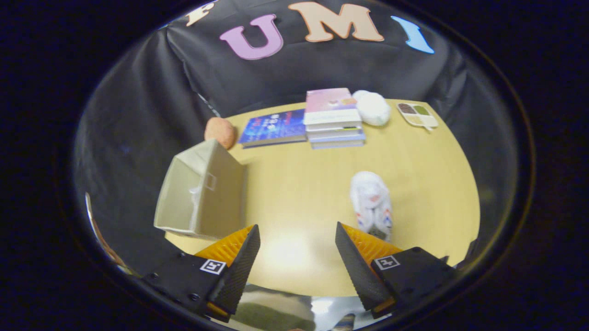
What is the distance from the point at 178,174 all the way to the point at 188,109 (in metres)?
0.581

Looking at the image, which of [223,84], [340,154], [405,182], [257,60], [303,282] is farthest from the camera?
[223,84]

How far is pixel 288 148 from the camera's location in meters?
0.481

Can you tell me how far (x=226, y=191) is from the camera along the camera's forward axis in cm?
35.0

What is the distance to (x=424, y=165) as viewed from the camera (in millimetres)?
333

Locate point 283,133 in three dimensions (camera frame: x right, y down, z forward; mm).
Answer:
(-47, -142, 478)

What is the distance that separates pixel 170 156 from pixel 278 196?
748 mm

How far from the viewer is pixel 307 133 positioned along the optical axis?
0.421m

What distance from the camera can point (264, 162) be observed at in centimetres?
47.2

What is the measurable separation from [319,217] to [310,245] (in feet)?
0.267

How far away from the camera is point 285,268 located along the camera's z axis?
28.8 cm

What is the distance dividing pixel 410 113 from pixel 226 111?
3.255ft

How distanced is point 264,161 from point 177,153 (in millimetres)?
671

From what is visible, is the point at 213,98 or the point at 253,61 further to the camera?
the point at 213,98

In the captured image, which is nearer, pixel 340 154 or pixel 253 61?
pixel 340 154

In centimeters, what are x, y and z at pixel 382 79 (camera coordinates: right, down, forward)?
(38.9, -48.9, 49.0)

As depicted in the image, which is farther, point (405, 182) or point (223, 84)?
point (223, 84)

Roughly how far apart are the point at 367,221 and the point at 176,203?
509 mm

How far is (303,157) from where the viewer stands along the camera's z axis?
17.59 inches

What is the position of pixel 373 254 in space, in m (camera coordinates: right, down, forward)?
(0.051, 0.065, 0.078)

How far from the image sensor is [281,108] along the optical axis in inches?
25.83

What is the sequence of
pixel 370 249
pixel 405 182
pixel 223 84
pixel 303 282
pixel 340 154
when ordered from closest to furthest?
1. pixel 370 249
2. pixel 303 282
3. pixel 405 182
4. pixel 340 154
5. pixel 223 84

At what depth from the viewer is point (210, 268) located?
0.056 m
